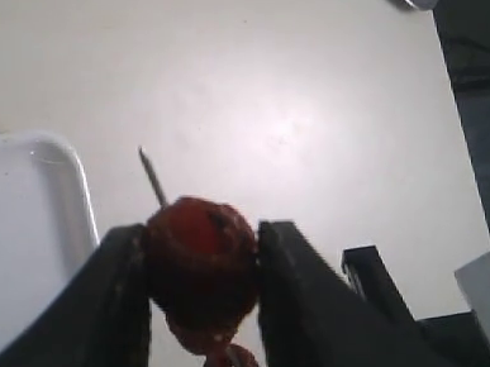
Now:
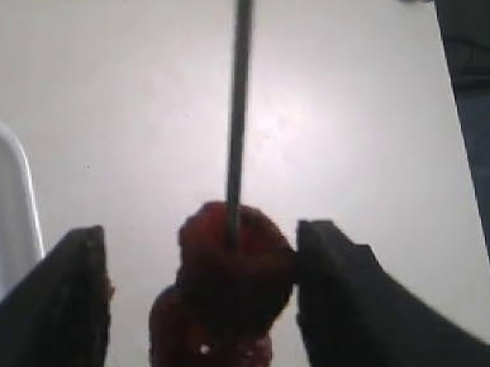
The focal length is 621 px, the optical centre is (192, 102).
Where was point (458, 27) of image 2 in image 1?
[458, 28]
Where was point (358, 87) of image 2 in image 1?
[364, 93]
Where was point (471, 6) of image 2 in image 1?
[469, 7]
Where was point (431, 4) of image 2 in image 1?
[429, 12]
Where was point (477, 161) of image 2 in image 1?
[481, 158]
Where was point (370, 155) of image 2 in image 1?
[377, 155]
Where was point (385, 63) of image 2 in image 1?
[388, 70]
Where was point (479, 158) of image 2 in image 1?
[482, 156]
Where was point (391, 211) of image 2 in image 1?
[399, 207]
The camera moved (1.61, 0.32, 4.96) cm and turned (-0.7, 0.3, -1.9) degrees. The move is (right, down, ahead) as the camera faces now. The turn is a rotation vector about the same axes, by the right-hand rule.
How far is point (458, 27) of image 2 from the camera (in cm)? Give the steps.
Match in image 1: (458, 28)
Lens distortion: small
Corrected for the turn = (458, 28) rotated by (0.7, -0.3, 1.9) degrees = (457, 29)
Disparity in y = 29 − 27 = 2 px, too small to triangulate
Depth ≈ 241.9 cm
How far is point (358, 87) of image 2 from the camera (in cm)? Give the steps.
Match in image 1: (364, 93)
Lens distortion: small
Corrected for the turn = (364, 93) rotated by (0.7, -0.3, 1.9) degrees = (361, 91)
Disparity in y = 91 − 87 = 4 px, too small to triangulate
Depth ≈ 60.6 cm
